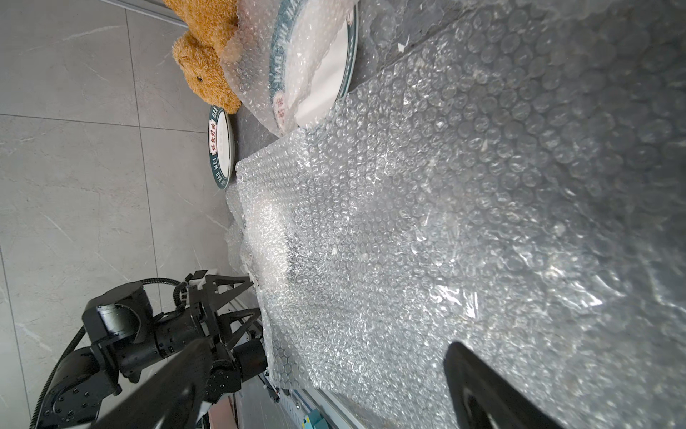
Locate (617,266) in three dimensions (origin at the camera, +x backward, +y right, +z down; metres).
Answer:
(-0.117, 0.139, 0.024)

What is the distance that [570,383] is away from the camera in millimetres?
135

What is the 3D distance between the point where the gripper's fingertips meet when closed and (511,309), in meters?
0.13

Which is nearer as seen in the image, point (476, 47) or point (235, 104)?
point (476, 47)

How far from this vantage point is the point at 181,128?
68.1 cm

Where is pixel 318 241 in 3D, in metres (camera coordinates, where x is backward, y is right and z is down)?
(-0.308, -0.019, 0.032)

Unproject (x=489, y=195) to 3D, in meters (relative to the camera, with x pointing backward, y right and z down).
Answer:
(-0.157, 0.102, -0.012)

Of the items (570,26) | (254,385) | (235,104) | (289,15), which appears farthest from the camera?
(254,385)

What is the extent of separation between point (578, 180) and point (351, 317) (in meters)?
0.23

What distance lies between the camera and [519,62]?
13.9cm

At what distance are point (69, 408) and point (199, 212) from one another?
487mm

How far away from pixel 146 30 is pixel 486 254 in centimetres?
89.1

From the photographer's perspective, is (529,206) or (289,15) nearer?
(529,206)

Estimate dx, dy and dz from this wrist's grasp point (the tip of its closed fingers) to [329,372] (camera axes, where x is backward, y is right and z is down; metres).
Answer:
(-0.234, -0.006, 0.150)

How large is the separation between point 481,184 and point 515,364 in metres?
0.11

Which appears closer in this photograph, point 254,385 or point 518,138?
point 518,138

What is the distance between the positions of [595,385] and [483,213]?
99 mm

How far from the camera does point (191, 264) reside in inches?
27.69

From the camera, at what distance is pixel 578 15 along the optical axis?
119 millimetres

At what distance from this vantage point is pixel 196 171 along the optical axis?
2.306ft

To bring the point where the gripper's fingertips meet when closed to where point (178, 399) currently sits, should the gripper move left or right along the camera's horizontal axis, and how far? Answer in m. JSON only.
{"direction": "left", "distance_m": 0.050}

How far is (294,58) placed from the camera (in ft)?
0.98

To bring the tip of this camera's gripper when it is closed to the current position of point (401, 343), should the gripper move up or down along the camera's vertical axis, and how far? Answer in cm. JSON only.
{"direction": "down", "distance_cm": 6.2}

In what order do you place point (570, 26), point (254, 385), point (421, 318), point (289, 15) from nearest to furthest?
point (570, 26) < point (421, 318) < point (289, 15) < point (254, 385)

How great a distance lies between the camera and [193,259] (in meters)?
0.71

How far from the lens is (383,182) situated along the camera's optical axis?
223 mm

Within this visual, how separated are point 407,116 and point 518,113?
7.7 cm
